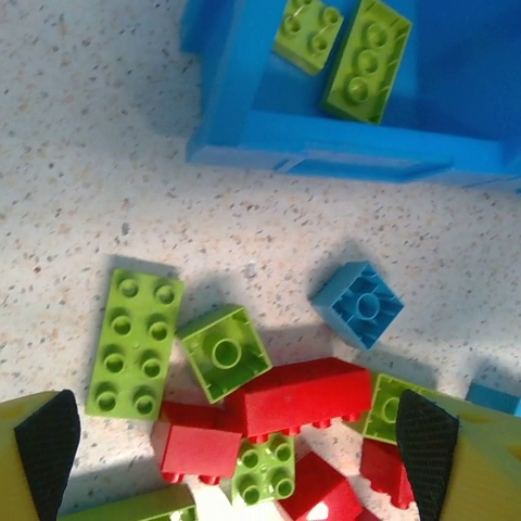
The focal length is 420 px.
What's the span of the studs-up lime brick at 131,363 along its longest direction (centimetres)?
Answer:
approx. 6.2 cm
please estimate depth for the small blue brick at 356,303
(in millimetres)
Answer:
approx. 205 mm
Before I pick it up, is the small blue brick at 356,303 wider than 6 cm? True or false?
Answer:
false
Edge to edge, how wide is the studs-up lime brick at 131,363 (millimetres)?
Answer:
approx. 30 mm
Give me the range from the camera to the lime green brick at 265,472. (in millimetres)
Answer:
approx. 191 mm
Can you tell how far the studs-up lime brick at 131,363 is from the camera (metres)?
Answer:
approx. 0.183 m
